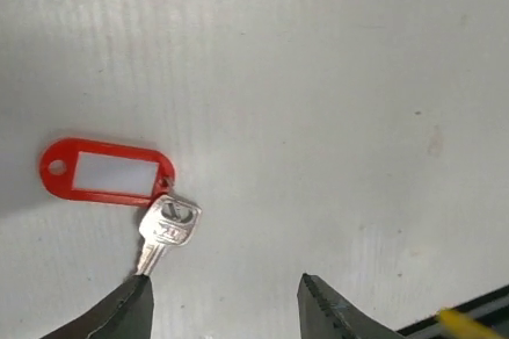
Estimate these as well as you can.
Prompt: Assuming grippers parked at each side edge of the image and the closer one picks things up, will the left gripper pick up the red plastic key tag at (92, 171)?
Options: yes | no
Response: yes

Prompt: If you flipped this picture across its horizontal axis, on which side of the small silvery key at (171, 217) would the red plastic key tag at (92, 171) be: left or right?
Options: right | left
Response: left

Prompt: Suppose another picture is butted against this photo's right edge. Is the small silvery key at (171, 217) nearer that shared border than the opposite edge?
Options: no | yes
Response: no

